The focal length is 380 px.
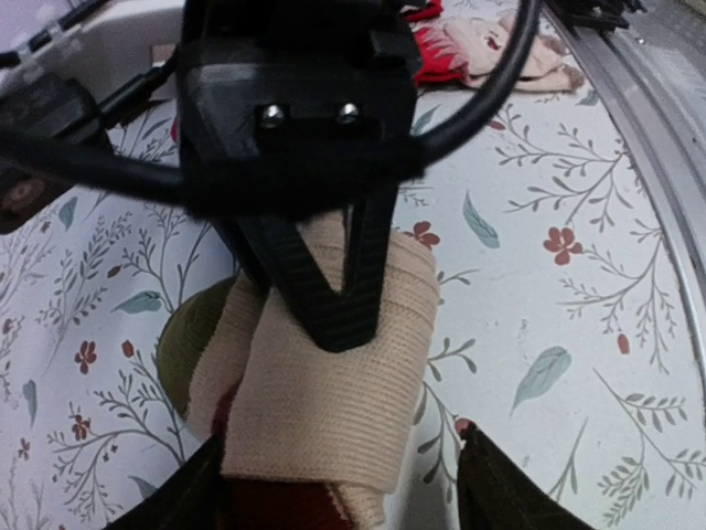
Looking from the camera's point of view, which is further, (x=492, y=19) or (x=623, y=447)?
(x=492, y=19)

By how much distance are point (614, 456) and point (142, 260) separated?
0.745ft

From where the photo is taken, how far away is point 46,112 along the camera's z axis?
6.9cm

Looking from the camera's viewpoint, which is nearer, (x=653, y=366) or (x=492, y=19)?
(x=653, y=366)

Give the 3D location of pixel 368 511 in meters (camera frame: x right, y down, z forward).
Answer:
(0.004, 0.058, 0.073)

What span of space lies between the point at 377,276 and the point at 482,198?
8.5 cm

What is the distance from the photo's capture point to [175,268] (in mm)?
169

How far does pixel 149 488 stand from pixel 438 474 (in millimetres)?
111

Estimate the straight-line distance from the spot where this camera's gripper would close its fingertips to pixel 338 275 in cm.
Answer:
4.9

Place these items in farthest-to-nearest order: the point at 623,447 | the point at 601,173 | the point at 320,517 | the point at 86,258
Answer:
the point at 86,258
the point at 601,173
the point at 623,447
the point at 320,517

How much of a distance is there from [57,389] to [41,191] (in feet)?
0.395

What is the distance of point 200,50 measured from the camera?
0.248ft

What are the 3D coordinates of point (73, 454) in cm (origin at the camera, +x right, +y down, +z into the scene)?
(-12.8, 9.0, 12.6)

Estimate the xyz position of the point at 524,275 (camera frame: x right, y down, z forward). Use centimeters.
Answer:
(7.0, 0.6, 14.0)

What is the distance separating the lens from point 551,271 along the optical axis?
0.138 metres

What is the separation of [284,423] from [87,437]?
12.3cm

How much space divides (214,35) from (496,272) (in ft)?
0.420

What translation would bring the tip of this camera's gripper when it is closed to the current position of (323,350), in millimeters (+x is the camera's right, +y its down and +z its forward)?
(-7, -28, 2)

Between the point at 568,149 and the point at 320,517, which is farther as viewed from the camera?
the point at 568,149

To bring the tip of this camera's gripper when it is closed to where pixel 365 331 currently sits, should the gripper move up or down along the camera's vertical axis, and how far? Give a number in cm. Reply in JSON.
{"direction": "up", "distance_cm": 3.2}

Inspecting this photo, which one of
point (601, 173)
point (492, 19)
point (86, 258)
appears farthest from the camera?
point (492, 19)

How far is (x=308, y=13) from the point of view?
7.6cm

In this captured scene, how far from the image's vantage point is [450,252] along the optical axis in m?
0.150

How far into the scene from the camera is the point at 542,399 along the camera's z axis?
0.114m

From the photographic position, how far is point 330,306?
0.096 metres

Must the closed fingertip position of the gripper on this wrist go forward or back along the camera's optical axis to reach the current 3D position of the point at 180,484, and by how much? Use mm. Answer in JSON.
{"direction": "back", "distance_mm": 30}

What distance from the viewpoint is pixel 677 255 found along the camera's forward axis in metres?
0.129
